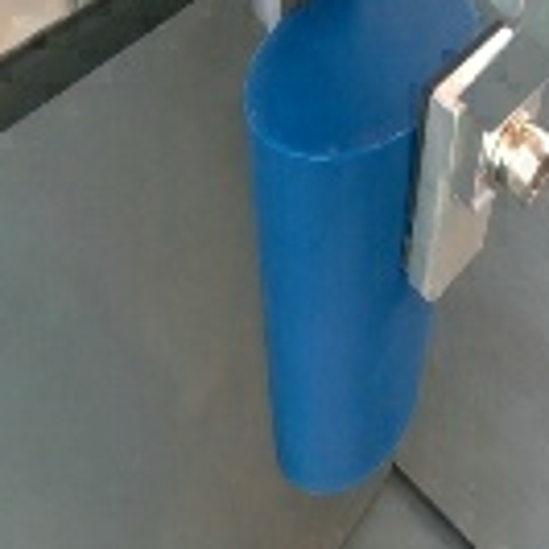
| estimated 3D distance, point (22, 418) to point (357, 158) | 17.7 centimeters. |
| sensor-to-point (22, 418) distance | 24.6 centimeters. |
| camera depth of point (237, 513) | 29.6 centimeters. |
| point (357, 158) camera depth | 11.6 centimeters. |
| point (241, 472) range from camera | 29.7 centimeters. |
